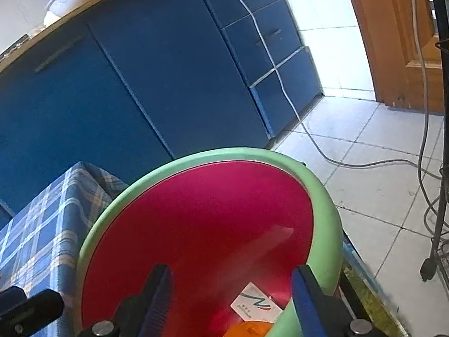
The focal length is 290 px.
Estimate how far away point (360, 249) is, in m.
0.708
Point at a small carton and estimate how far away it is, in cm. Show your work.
Location: (258, 308)
Endpoints: (245, 321), (267, 296)
Apparent size = √((267 - 245)² + (321 - 296)²) = 33 px
Physical size ≈ 4.7 cm
Depth = focal length × physical size / apparent size = 290 × 4.7 / 33 = 41.3 cm
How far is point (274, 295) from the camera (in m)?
0.395
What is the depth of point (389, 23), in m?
0.754
